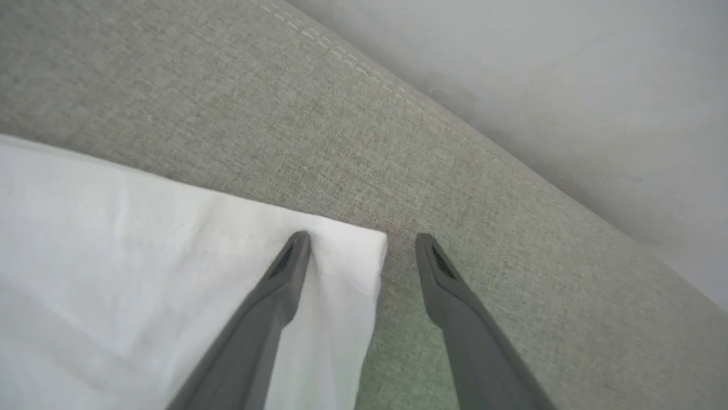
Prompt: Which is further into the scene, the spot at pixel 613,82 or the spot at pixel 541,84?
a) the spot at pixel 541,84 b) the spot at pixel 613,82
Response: a

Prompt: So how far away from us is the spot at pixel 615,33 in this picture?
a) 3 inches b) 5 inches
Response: b

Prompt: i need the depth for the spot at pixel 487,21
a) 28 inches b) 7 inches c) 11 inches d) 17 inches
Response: b

